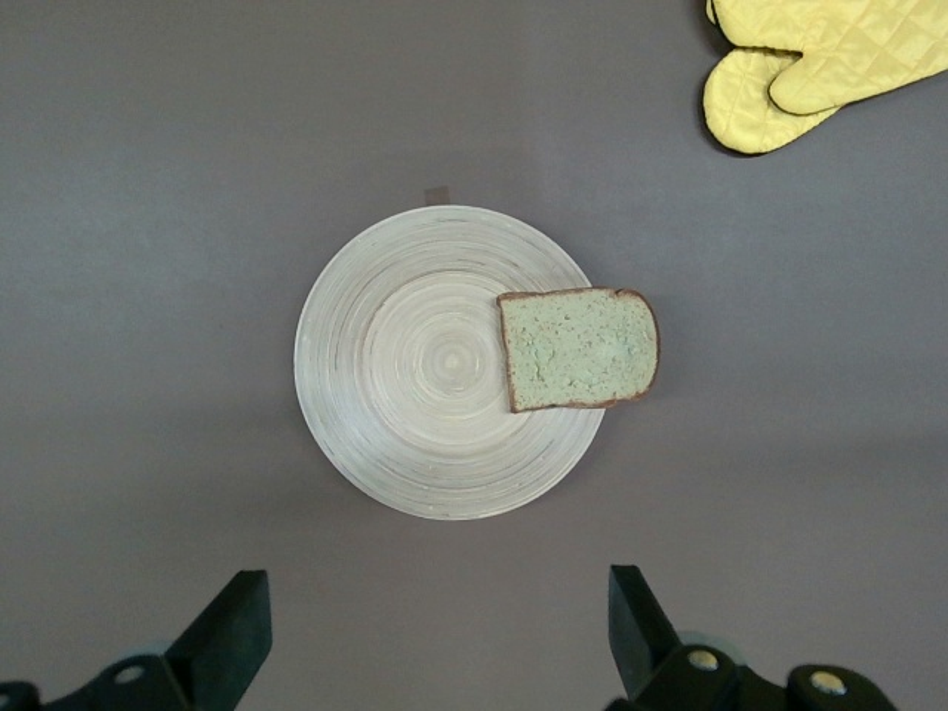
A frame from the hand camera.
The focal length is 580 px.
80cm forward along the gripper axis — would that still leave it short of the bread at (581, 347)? No.
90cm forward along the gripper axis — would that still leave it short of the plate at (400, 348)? No.
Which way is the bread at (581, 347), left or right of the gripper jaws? Right.
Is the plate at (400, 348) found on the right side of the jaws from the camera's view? No.
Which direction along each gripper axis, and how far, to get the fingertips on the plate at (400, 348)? Left: 6.8cm; up: 3.9cm; forward: 41.5cm.
